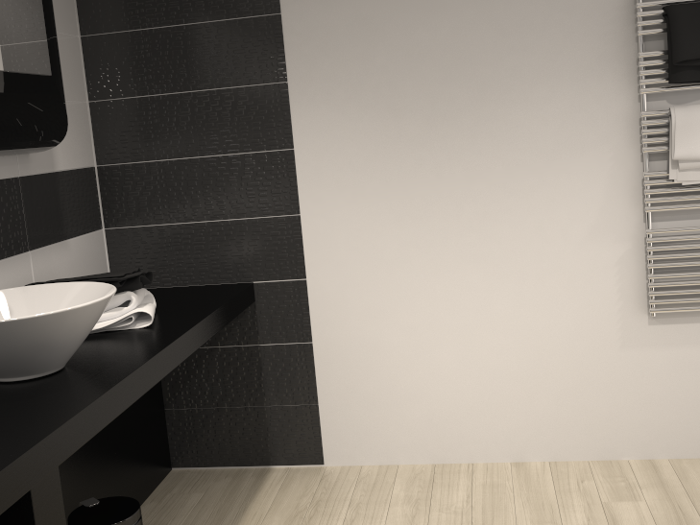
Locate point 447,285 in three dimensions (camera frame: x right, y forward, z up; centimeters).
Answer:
(41, 358, -10)

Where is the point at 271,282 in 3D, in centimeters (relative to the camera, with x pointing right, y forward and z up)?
(-34, 369, -9)

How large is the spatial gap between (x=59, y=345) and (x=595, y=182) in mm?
2154

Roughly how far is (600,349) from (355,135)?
134 centimetres

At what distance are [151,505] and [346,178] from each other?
5.19 ft

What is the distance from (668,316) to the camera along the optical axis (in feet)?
11.4

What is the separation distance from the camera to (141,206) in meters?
3.72

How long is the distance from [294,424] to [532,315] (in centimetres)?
114

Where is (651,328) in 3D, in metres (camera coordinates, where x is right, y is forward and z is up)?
(1.23, 3.49, -0.27)

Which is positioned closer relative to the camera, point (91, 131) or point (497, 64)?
point (497, 64)

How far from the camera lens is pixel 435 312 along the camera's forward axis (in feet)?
11.8

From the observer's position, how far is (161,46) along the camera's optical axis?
358 centimetres

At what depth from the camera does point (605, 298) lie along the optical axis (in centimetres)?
349

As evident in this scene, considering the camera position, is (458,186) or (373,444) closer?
(458,186)

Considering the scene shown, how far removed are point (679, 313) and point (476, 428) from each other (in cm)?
96

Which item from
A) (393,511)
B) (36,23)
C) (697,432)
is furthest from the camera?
(697,432)

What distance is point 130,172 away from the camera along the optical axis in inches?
146

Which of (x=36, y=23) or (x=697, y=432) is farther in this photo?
(x=697, y=432)

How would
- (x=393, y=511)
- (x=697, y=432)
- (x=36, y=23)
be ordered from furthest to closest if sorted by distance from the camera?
(x=697, y=432) > (x=393, y=511) > (x=36, y=23)

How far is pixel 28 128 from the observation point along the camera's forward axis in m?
2.77

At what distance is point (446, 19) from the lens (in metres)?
3.40

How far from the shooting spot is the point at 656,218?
3410mm

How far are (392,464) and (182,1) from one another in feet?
7.14
